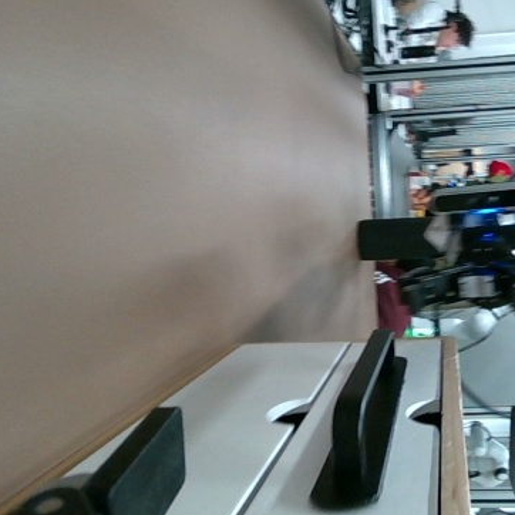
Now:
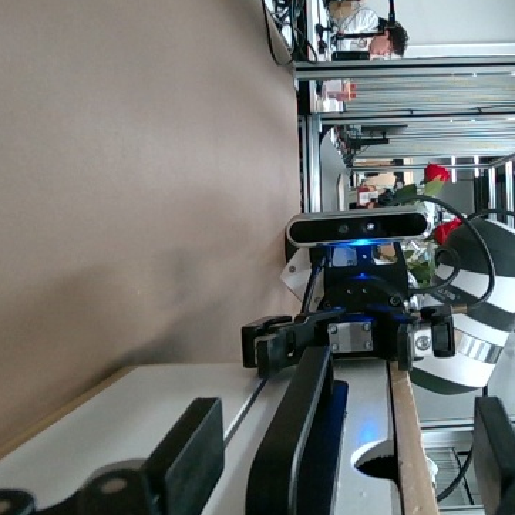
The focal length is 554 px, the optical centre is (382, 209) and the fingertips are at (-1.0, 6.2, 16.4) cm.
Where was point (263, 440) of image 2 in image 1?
[342, 391]
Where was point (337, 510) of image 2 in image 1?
[394, 443]
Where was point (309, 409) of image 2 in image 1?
[375, 369]
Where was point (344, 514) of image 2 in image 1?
[399, 446]
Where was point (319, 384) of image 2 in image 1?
[383, 354]
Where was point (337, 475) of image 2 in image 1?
[395, 422]
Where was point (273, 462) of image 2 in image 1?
[348, 405]
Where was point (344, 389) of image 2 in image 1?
[404, 363]
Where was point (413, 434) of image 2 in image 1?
[455, 397]
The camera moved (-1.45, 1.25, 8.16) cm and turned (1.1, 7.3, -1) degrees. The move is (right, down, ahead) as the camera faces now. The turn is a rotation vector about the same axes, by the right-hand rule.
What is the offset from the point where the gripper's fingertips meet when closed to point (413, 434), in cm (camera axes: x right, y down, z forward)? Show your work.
Match in image 1: (455, 397)
Lens distortion: small
With the camera's turn undone = (455, 397) rotated by (-1.1, -7.3, 1) degrees = (381, 408)
Disparity in x = 381 - 413 = -32 px
Pixels from centre = 381 - 382 = -1 px
Depth = (focal length * move right - pixels from centre * move ahead) / disparity = (554 * (-1.45) - (-1) * 8.16) / (-32) = (-803.3 - (-8.16)) / (-32) = -795.14 / (-32) = 24.8 cm
Right of the camera = (x - centre x) * depth / focal length = (413 - 382) * 24.8 / 554 = 1.4 cm
Down from the camera = (y - centre y) * depth / focal length = (434 - 209) * 24.8 / 554 = 10.1 cm
Offset = (right, down, depth) - fingertips = (1.4, 10.1, 24.8) - (-1.0, 6.2, 16.4) = (2.4, 3.9, 8.4) cm
If I closed now, would that point be between the fingertips? no
